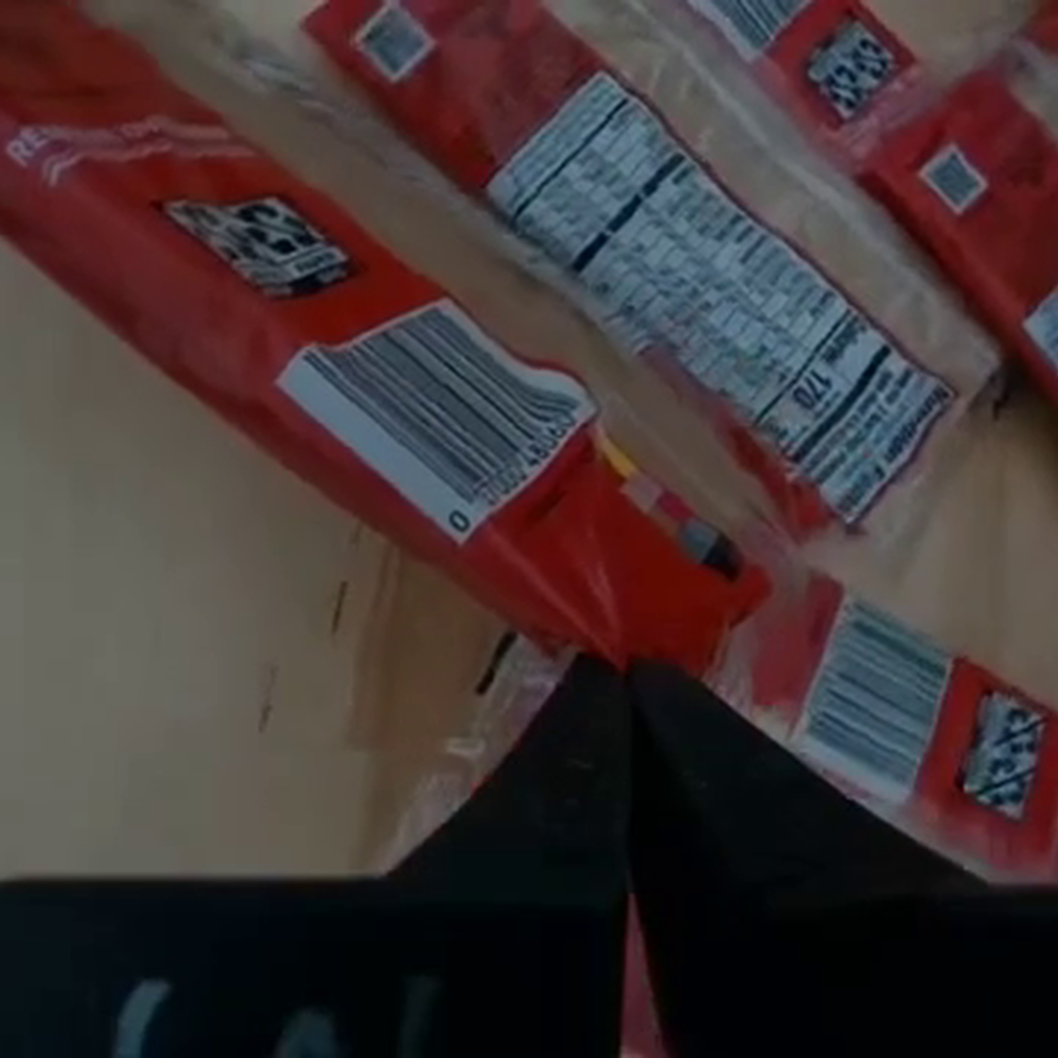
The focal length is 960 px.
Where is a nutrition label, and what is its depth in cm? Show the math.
Position in the image: (700, 280)
Endpoints: (540, 132), (902, 472)
Apparent size = √((902 − 540)² + (472 − 132)²) = 497 px
Real size ≈ 10.6 cm
Distance = focal length × real size ÷ apparent size = 960 × 10.6 ÷ 497 = 20.5 cm
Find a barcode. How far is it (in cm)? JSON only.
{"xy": [871, 715], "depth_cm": 18.8}
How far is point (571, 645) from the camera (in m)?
0.105
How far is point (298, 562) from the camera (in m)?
0.181
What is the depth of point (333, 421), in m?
0.103
